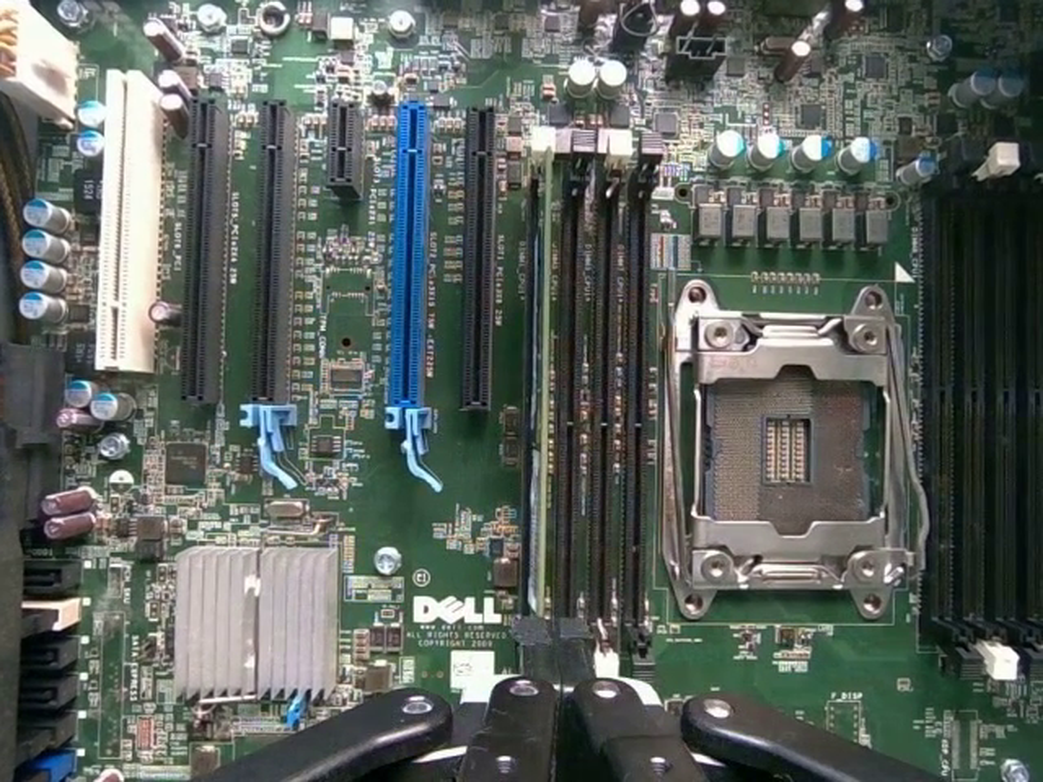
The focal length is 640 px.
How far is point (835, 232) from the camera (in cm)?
19.8
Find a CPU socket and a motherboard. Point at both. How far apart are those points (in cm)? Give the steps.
CPU socket: at (791, 476), depth: about 19.8 cm
Motherboard: at (447, 326), depth: about 19.8 cm
Offset across the image: about 11.6 cm
Depth offset = 19.8 - 19.8 = 0.0 cm
Total distance = sqrt(offset across the image^2 + depth offset^2) = sqrt(11.6^2 + 0.0^2) = 11.6 cm
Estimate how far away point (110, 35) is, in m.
0.197
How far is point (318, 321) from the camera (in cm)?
19.7
